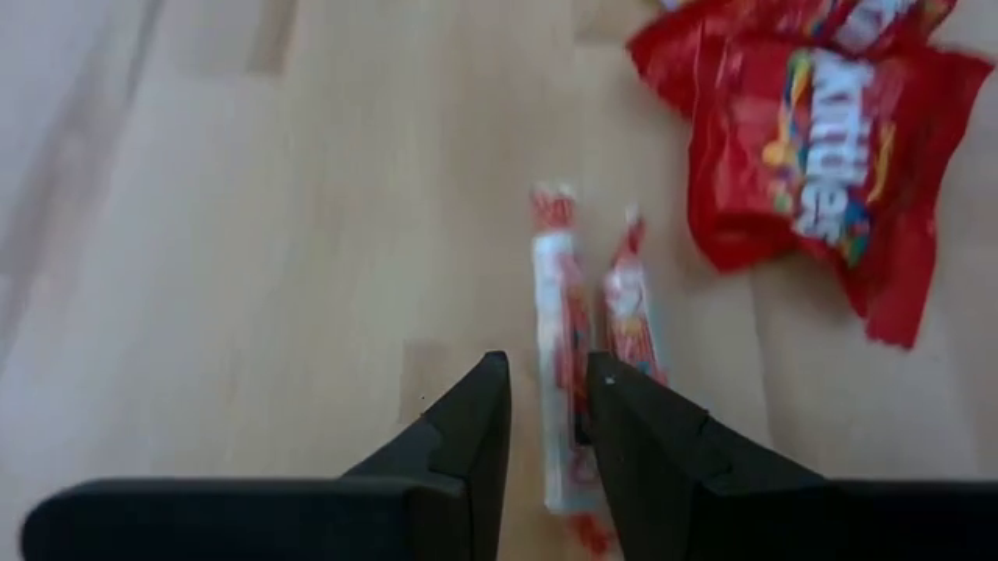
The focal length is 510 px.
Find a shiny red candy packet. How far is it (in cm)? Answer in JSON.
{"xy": [830, 130], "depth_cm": 12.0}
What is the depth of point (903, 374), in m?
0.12
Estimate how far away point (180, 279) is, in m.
0.13
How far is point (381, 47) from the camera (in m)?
0.15
